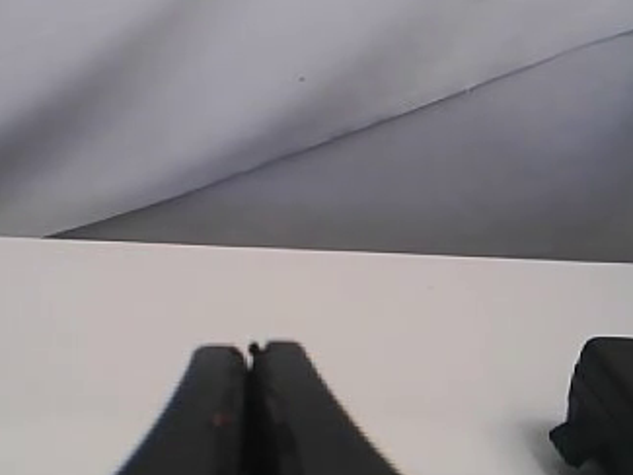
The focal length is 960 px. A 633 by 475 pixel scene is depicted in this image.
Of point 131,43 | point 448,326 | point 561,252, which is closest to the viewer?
point 448,326

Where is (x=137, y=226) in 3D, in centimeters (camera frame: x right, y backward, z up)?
(-17.6, -92.9, 1.0)

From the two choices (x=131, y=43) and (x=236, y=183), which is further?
(x=236, y=183)

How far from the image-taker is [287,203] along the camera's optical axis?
0.946 meters

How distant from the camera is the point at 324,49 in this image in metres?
0.842

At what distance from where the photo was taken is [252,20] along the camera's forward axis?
81.9 cm

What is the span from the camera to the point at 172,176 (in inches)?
35.44

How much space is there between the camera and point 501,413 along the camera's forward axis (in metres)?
0.553

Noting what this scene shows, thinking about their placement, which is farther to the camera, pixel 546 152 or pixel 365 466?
pixel 546 152

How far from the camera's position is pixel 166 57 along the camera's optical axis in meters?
0.827

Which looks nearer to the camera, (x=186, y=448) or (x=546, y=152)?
(x=186, y=448)

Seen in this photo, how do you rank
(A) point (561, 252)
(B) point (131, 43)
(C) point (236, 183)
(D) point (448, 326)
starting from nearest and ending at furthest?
(D) point (448, 326), (B) point (131, 43), (C) point (236, 183), (A) point (561, 252)

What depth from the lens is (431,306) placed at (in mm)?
662

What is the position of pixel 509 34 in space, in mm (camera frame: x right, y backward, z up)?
(167, -847, 178)

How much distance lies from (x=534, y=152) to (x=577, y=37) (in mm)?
126

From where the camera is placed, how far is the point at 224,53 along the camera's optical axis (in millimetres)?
833

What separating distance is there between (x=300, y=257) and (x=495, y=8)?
0.297m

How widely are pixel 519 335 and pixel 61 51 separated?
44.8 cm

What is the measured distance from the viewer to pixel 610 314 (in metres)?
0.683

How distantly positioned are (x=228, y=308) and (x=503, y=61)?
386 mm

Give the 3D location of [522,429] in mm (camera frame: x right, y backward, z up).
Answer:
(112, -542, -104)

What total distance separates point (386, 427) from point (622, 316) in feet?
0.789

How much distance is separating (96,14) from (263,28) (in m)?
0.144
